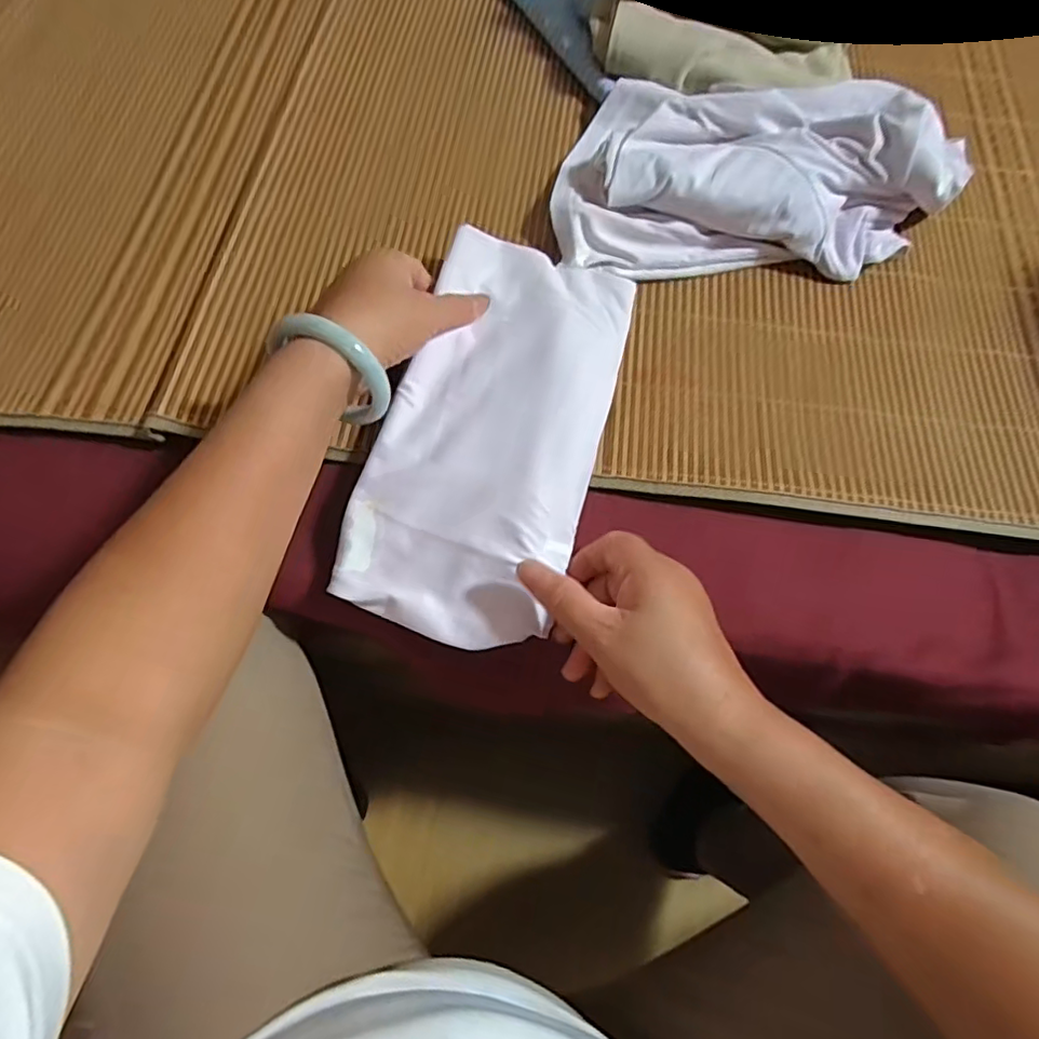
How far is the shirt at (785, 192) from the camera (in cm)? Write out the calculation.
Edge pixels: (556, 179), (969, 179)
True size ≈ 32.6 cm
Size in the image = 969 - 556 = 413 px
Focal length ≈ 620 px
Depth = focal length * true size / size in the image = 620 * 32.6 / 413 = 48.9 cm
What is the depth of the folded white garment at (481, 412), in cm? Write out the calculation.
Edge pixels: (548, 258), (424, 637)
True size ≈ 25.8 cm
Size in the image = sqrt((548 - 424)^2 + (637 - 258)^2) = 399 px
Depth = focal length * true size / size in the image = 620 * 25.8 / 399 = 40.1 cm
